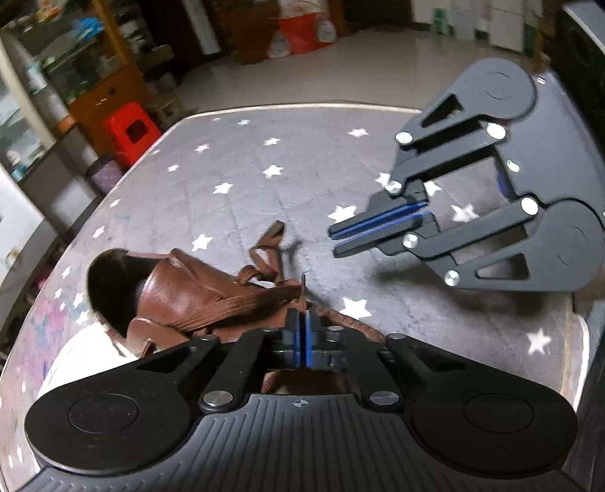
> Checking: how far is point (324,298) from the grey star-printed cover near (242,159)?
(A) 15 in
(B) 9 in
(B) 9 in
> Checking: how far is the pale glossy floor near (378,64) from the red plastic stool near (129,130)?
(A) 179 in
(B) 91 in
(B) 91 in
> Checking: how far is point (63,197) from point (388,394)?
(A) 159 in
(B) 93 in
(B) 93 in
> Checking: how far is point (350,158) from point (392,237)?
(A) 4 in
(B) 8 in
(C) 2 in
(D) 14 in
(B) 8 in
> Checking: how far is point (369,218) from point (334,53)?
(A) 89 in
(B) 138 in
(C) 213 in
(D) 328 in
(B) 138 in
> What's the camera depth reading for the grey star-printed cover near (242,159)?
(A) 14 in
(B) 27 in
(A) 14 in
